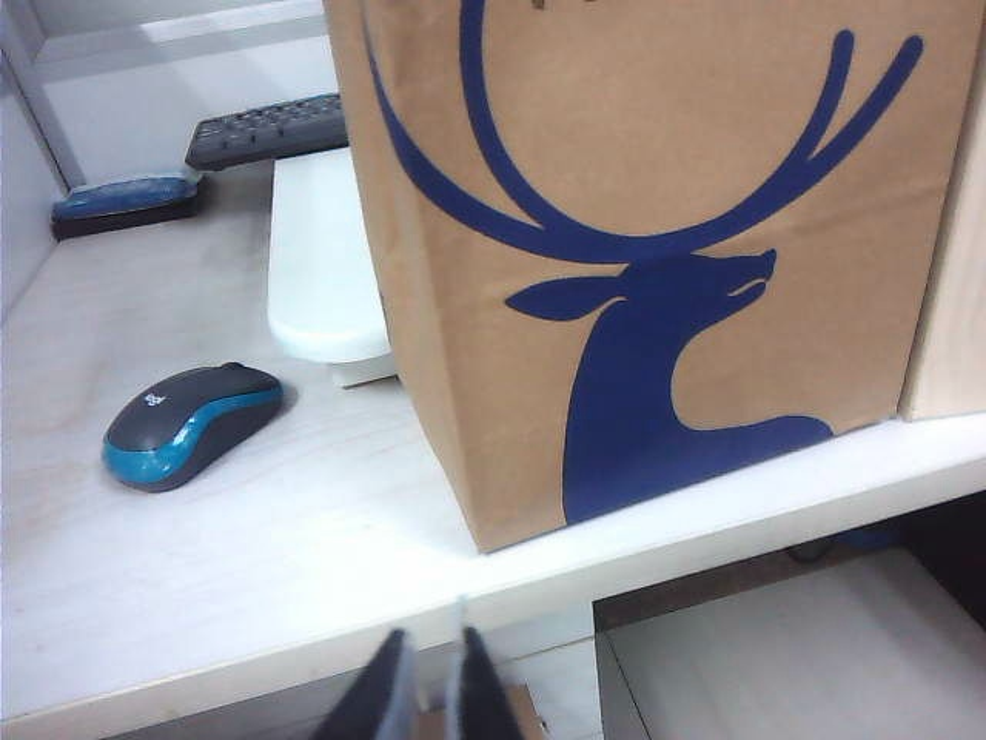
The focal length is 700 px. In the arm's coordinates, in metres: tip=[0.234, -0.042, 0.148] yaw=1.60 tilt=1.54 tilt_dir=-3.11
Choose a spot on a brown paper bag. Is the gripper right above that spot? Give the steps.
Brown paper bag: at (652, 215)
Spot straight below the gripper: below the image
Gap right in the image: about 0.057 m
Gap up in the image: about 0.165 m
Image right, in the arm's axes = (cos(yaw), sin(yaw)) = (cos(1.60), sin(1.60)) = (-0.029, 1.000)
Image up, in the arm's axes = (-sin(yaw), cos(yaw)) = (-1.000, -0.029)
Move = gap right * image right + gap up * image up = 0.057 * (-0.029, 1.000) + 0.165 * (-1.000, -0.029) = (-0.167, 0.052) m
New position = tip + move = (0.234, -0.042) + (-0.167, 0.052) = (0.067, 0.010) m
Distance to move = sqrt((-0.167)^2 + 0.052^2) = 0.175 m
Lined up (within 0.02 m)? 0.175 >= 0.02, so no
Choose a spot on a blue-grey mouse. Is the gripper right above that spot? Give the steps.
Blue-grey mouse: at (201, 412)
Spot straight below the gripper: below the image
Gap right in the image: about -0.157 m
Gap up in the image: about 0.228 m
Image right, in the arm's axes = (cos(yaw), sin(yaw)) = (cos(1.60), sin(1.60)) = (-0.029, 1.000)
Image up, in the arm's axes = (-sin(yaw), cos(yaw)) = (-1.000, -0.029)
Move = gap right * image right + gap up * image up = -0.157 * (-0.029, 1.000) + 0.228 * (-1.000, -0.029) = (-0.223, -0.164) m
New position = tip + move = (0.234, -0.042) + (-0.223, -0.164) = (0.011, -0.206) m
Distance to move = sqrt((-0.223)^2 + (-0.164)^2) = 0.277 m
Lined up (within 0.02 m)? 0.277 >= 0.02, so no
